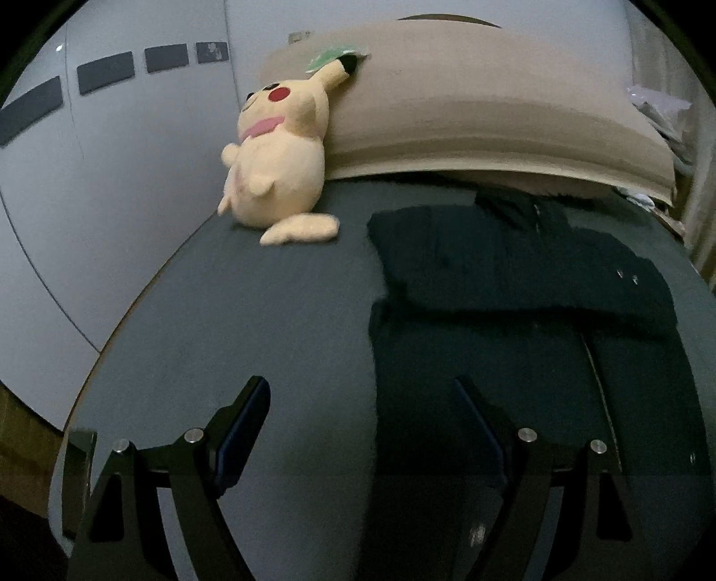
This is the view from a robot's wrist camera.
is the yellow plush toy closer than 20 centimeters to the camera No.
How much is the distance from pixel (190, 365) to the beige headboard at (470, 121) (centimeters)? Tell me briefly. The Euclidean distance from pixel (190, 365) to the beige headboard at (470, 121) measures 60.8 centimeters.
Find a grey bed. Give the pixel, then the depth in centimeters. (224, 322), 29.7 centimeters
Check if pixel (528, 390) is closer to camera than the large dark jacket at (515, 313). Yes.
